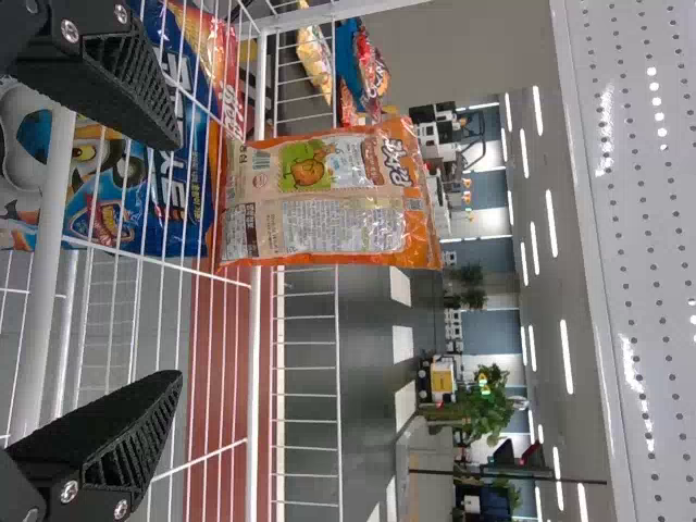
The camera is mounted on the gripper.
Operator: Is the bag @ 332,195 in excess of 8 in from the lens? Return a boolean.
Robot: true
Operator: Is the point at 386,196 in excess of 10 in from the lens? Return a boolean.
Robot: true
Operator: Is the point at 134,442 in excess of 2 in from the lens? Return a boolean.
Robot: true
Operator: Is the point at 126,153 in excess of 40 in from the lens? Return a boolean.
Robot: false
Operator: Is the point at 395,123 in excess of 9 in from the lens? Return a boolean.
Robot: true
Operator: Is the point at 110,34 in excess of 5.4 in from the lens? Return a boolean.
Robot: false
